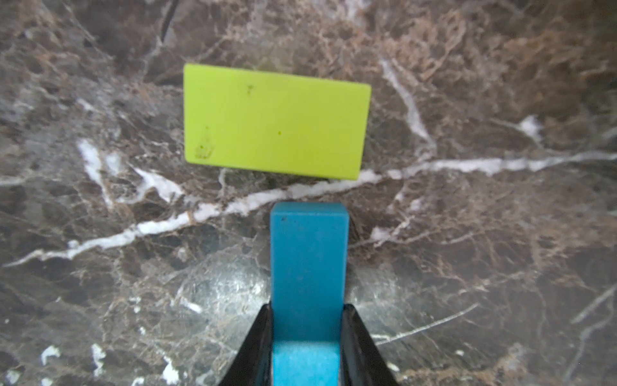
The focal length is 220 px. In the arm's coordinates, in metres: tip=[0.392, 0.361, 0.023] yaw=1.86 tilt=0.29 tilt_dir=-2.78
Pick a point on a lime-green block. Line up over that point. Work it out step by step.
Lime-green block: pixel (275, 121)
Where the gripper would land: (307, 316)
Offset right in the picture: about -0.010 m
Offset up in the picture: about 0.076 m
Picture right, in the arm's axes = (cos(yaw), sin(yaw)) = (cos(1.86), sin(1.86)) = (-0.285, 0.958)
Picture up, in the arm's axes = (-sin(yaw), cos(yaw)) = (-0.958, -0.285)
Move = offset right * picture right + offset up * picture up = -0.010 * (-0.285, 0.958) + 0.076 * (-0.958, -0.285) = (-0.070, -0.031) m
New position = tip + move = (0.392, 0.361) + (-0.070, -0.031) = (0.322, 0.330) m
Distance to move = sqrt((-0.070)^2 + (-0.031)^2) = 0.077 m
Lined up before moving (within 0.02 m)? 0.077 >= 0.02, so no
